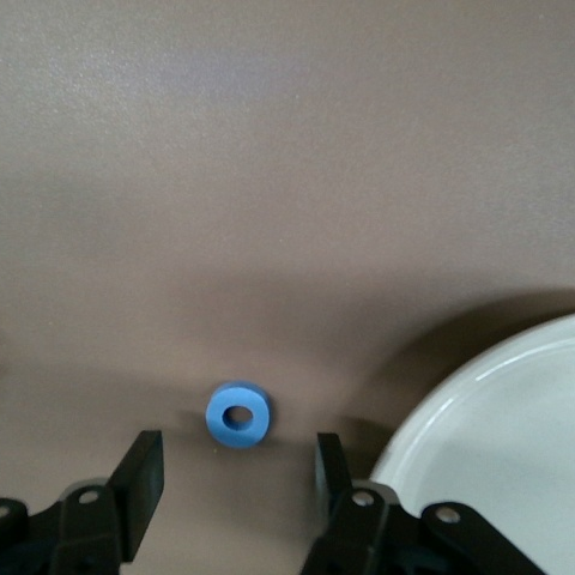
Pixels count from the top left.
Is the beige plate seen at (510, 395) further left than the gripper is?
A. Yes
B. No
Answer: B. No
